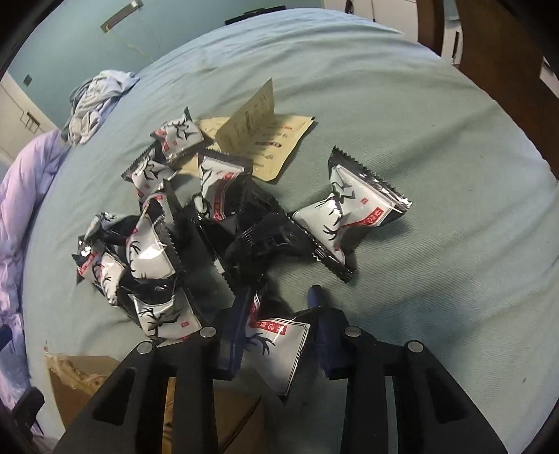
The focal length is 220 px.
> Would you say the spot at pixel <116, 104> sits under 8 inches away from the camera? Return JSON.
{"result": false}
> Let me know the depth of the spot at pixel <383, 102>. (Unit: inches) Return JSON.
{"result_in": 6.3}
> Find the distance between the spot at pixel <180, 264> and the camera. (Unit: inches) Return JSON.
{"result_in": 4.3}
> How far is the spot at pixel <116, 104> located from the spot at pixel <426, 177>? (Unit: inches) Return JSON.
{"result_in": 27.5}
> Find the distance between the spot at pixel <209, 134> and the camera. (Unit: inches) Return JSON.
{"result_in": 7.1}
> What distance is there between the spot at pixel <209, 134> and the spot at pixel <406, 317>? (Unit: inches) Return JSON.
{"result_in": 8.5}
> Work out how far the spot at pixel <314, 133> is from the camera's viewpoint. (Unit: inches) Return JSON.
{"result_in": 6.3}
